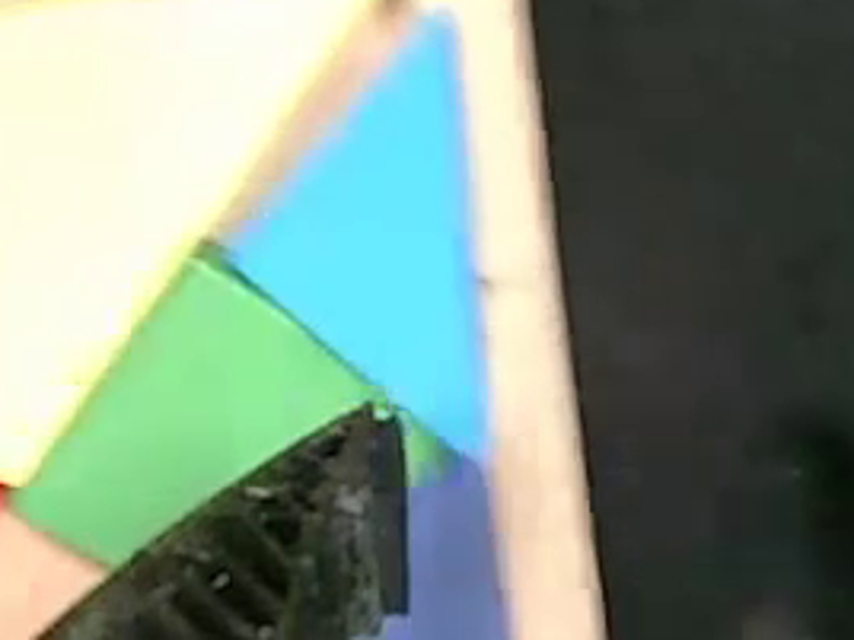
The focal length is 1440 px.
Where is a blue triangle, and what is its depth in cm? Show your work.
Location: (358, 243)
Opposite edges: (231, 255), (469, 236)
Apparent size = sqrt((469 - 231)^2 + (255 - 236)^2) = 239 px
Real size: about 2.7 cm
Depth = focal length * real size / apparent size = 1440 * 2.7 / 239 = 16.3 cm
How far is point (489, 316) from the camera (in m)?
0.17
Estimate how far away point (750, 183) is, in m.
0.17
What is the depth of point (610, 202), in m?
0.17
